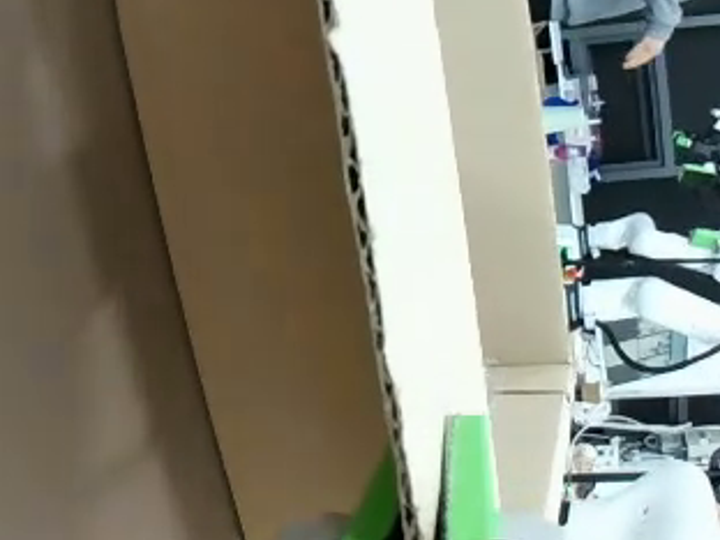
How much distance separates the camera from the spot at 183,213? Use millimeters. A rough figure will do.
about 252 millimetres

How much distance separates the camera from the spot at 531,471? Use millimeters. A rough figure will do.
about 398 millimetres

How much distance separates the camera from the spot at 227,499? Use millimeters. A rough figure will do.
about 275 millimetres

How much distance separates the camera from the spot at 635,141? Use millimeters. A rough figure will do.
about 4781 millimetres

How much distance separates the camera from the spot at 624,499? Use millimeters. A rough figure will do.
about 1105 millimetres

